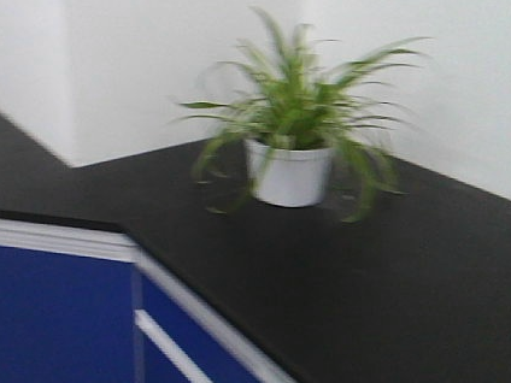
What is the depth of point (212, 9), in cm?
141.3
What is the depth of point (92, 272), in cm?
125.5
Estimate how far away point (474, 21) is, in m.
1.22
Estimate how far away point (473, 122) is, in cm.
128.0
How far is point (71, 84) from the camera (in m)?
1.33
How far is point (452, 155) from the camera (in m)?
1.34
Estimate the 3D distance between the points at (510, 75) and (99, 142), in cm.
87.3
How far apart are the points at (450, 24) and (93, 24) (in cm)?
76.3
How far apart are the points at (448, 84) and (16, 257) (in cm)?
102.1
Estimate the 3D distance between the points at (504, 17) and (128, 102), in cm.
79.6
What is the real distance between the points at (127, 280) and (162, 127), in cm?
41.7
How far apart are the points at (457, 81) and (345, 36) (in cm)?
33.6
